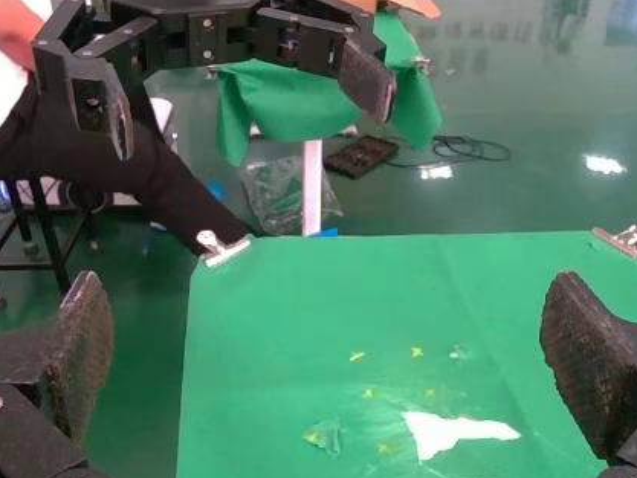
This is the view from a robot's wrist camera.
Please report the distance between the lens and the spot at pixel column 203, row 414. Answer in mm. 687 mm.
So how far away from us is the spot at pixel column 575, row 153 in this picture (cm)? 327.5 cm.
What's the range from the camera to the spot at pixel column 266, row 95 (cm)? 197.7 cm.
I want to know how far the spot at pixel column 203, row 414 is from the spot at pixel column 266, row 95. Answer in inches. 56.2 in.
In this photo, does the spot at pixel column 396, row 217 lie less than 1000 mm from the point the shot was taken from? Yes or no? No.
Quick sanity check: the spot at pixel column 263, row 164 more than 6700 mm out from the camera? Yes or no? No.
